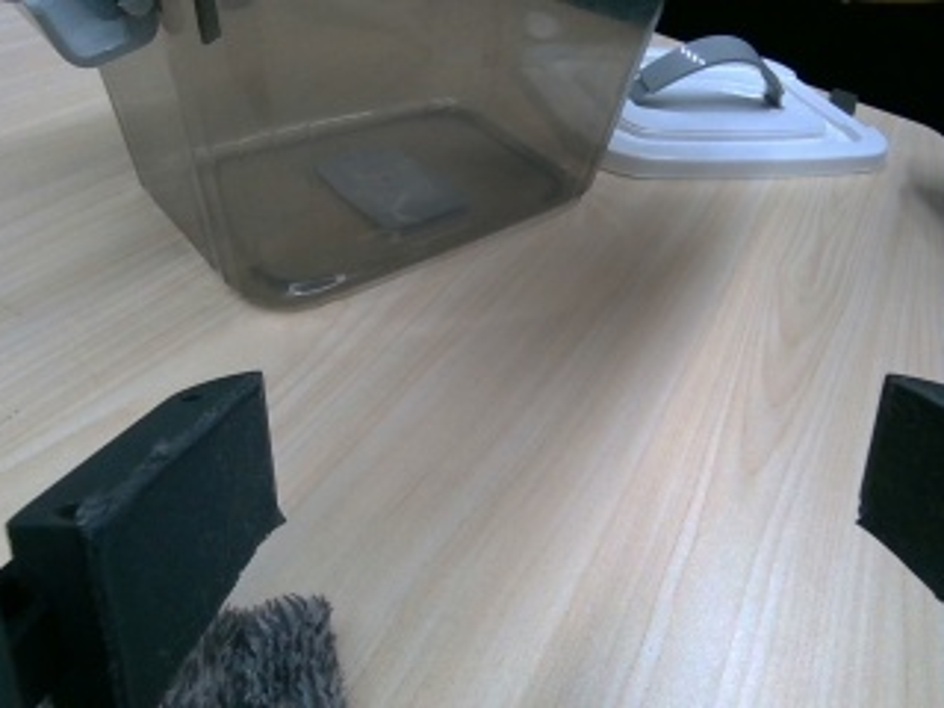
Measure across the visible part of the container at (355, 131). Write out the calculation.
Actual size ≈ 20.7 cm
Edge pixels: (131, 153), (603, 153)
Apparent size = 603 − 131 = 472 px
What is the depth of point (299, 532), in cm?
18.5
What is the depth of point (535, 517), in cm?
20.1
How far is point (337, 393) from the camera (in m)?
0.22
